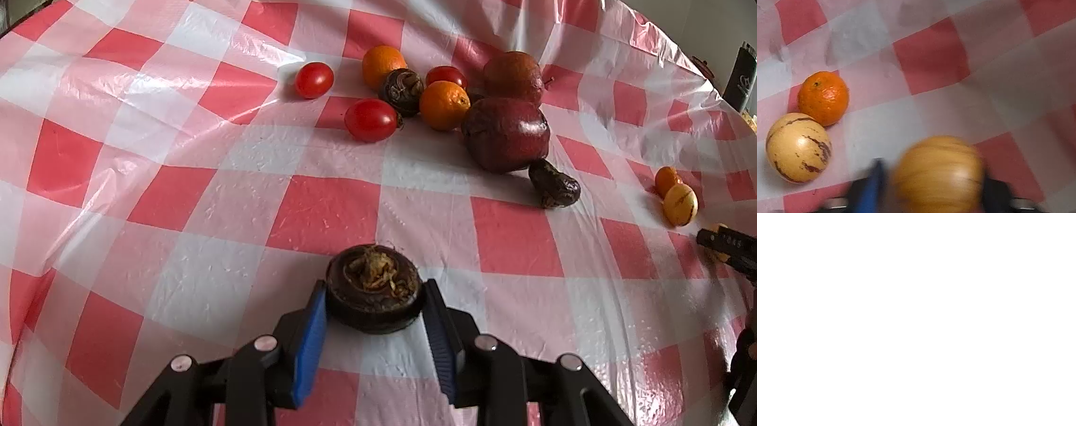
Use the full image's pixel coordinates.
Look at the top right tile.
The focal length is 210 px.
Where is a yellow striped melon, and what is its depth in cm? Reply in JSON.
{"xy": [939, 180], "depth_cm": 8.4}
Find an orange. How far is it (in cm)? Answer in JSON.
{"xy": [823, 97], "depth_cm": 13.0}
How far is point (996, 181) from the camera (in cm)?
9.2
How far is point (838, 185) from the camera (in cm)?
12.2
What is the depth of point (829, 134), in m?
0.145
